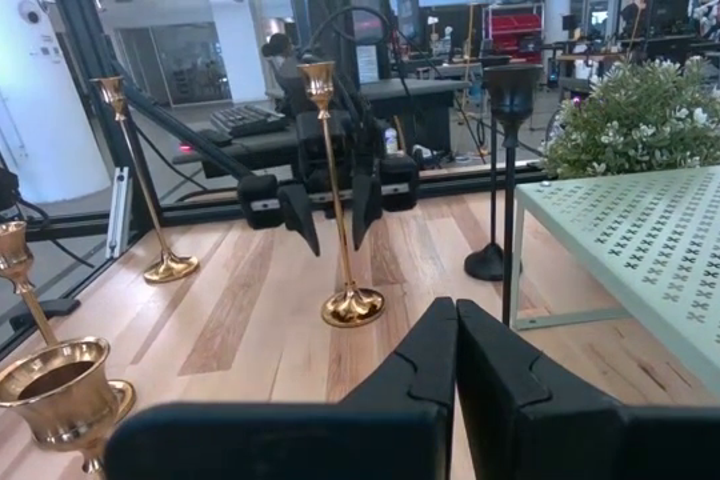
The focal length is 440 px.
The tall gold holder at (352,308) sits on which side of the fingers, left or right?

left

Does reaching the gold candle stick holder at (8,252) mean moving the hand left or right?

left

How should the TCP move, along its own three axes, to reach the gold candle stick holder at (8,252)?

left: 26.9 cm, down: 4.7 cm and forward: 15.9 cm

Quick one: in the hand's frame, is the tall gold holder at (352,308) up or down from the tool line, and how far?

down: 16.1 cm

